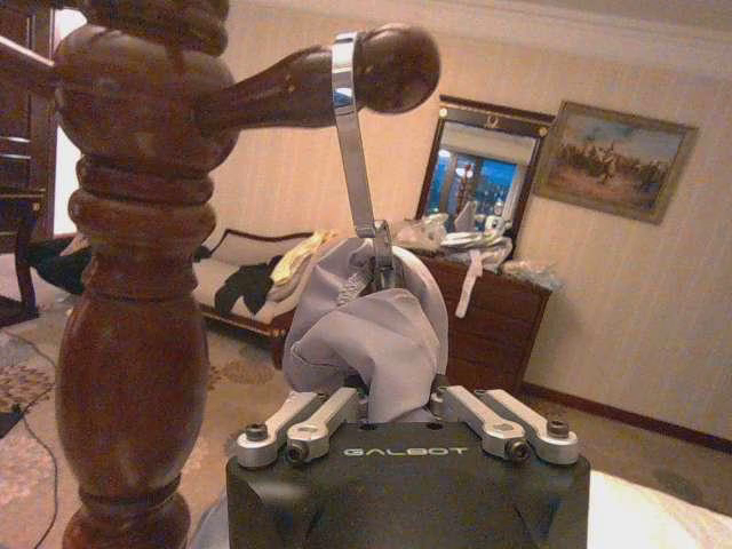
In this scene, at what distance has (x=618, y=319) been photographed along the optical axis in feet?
10.21

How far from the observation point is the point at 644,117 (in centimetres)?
283.1

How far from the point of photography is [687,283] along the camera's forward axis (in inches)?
116.88

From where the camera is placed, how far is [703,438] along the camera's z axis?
3.11m

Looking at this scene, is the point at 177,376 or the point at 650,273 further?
the point at 650,273

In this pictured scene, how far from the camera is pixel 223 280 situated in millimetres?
3039

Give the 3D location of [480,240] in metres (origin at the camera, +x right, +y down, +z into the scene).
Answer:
(0.710, -0.248, 2.837)

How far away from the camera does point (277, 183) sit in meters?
3.48

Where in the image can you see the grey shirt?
[365, 332]

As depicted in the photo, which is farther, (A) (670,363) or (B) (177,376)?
(A) (670,363)

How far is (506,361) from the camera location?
2.83 metres

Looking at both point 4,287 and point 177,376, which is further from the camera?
point 4,287

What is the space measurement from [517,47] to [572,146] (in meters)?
0.74

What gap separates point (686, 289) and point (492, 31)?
7.045 ft

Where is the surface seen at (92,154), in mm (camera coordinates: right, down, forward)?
(-133, -60, 215)

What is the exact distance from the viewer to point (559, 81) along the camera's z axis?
9.546 feet

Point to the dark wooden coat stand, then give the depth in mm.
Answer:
(132, 296), 235 mm

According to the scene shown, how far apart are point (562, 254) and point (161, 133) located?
3.24m

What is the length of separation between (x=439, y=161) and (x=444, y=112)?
1.062 feet
